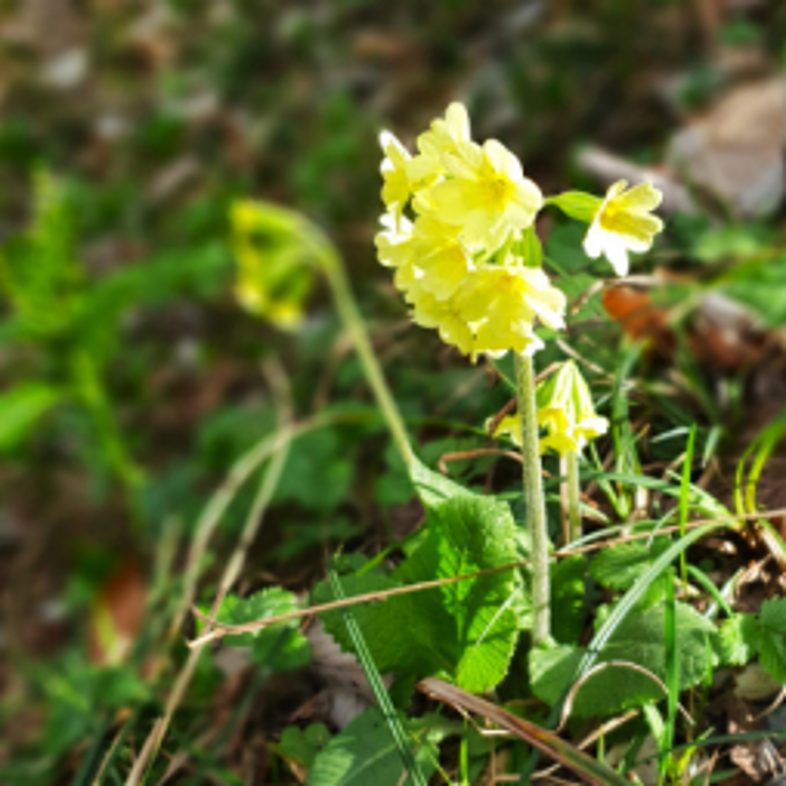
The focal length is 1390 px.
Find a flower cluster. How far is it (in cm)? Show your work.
Position in the image: (487, 236)
Opposite edges: (385, 211), (626, 270)
Span in the image = sqrt((626 - 385)^2 + (270 - 211)^2) = 248 px
True span: about 5.8 cm
Distance from the camera = focal length * true span / span in the image = 1390 * 5.8 / 248 = 32.5 cm
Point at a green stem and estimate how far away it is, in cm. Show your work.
Position in the image: (533, 496)
Opposite edges: (521, 354), (543, 642)
Span in the image = sqrt((543 - 521)^2 + (642 - 354)^2) = 289 px
True span: about 7.3 cm
Distance from the camera = focal length * true span / span in the image = 1390 * 7.3 / 289 = 35.1 cm
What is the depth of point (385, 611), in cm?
38.5
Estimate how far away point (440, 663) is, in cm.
38.2
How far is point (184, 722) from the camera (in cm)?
46.3
